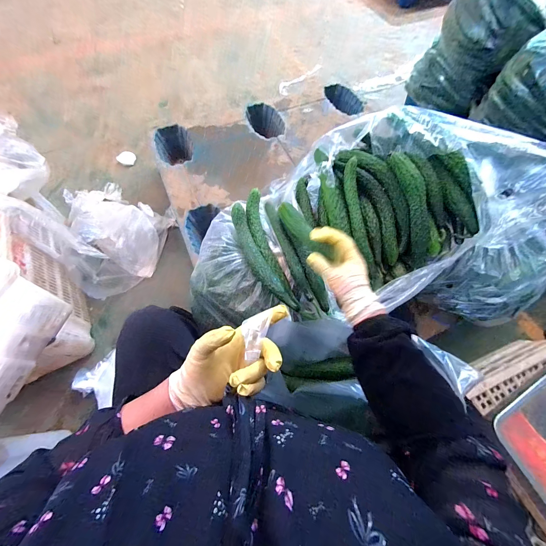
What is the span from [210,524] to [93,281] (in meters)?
0.94

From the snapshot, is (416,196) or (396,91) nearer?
(416,196)

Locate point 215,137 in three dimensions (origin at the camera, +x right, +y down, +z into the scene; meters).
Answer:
(-0.242, -0.574, 1.035)

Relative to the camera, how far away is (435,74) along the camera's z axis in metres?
1.08

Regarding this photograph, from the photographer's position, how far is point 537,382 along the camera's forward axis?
0.58 meters

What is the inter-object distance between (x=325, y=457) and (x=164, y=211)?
1059 millimetres

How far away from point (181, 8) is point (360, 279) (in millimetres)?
2451

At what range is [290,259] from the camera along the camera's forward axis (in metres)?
0.55

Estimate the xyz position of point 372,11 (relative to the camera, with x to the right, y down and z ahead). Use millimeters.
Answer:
(730, -1920, 1797)

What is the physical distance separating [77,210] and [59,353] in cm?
52.1

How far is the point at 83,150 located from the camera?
45.04 inches

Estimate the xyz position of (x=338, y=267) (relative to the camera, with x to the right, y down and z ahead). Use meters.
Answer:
(0.105, -0.009, 0.393)

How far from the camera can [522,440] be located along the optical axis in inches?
20.84

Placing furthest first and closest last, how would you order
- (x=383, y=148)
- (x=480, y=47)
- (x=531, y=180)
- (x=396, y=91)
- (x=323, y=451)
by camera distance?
(x=396, y=91), (x=480, y=47), (x=383, y=148), (x=531, y=180), (x=323, y=451)

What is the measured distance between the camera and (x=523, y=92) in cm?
77.5

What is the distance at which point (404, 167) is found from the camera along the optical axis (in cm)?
54.9

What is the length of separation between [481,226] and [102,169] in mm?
1430

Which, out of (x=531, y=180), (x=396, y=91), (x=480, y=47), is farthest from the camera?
(x=396, y=91)

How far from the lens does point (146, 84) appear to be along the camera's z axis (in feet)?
4.51

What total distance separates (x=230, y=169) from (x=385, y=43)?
169.8 cm

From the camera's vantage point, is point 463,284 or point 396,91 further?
point 396,91

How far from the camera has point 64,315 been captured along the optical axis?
1.573 feet

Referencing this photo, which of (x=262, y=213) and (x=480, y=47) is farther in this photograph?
(x=480, y=47)
